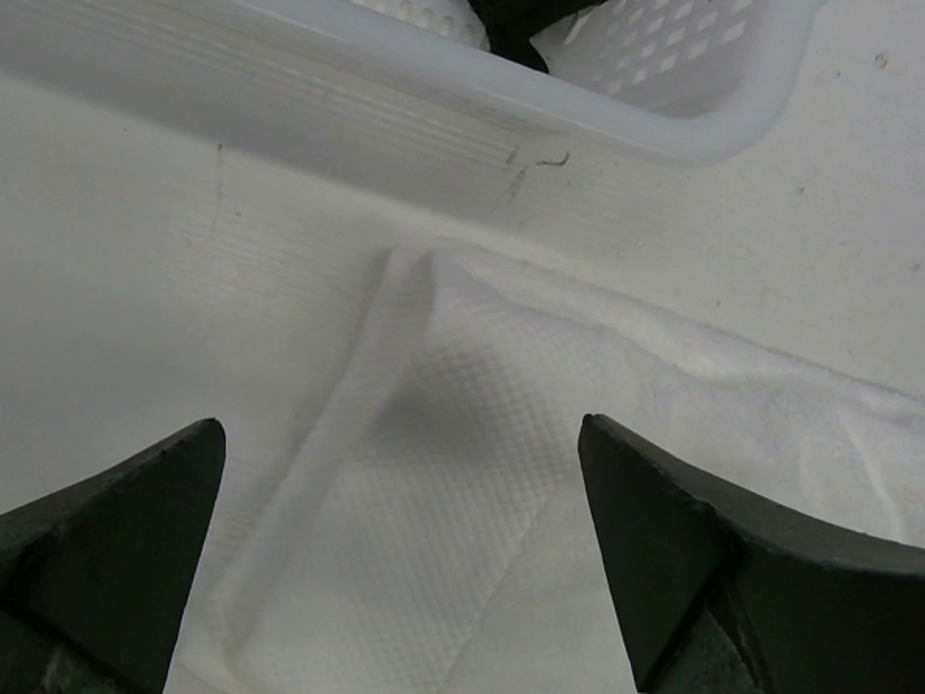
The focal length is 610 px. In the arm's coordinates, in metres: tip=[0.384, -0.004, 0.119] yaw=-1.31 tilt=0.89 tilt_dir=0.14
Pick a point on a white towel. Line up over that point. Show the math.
White towel: pixel (421, 554)
Where the gripper would land: (379, 399)
Offset right in the picture ~ 0.016 m
Offset up in the picture ~ -0.059 m
Picture right, in the arm's axes = (cos(yaw), sin(yaw)) = (cos(-1.31), sin(-1.31)) = (0.258, -0.966)
Picture up, in the arm's axes = (-sin(yaw), cos(yaw)) = (0.966, 0.258)
Move = offset right * picture right + offset up * picture up = 0.016 * (0.258, -0.966) + (-0.059) * (0.966, 0.258) = (-0.053, -0.031) m
Goal = tip + move = (0.384, -0.004) + (-0.053, -0.031) = (0.331, -0.035) m
Length of the move = sqrt((-0.053)**2 + (-0.031)**2) = 0.061 m
Lined up before the move (within 0.02 m)? 0.061 >= 0.02, so no
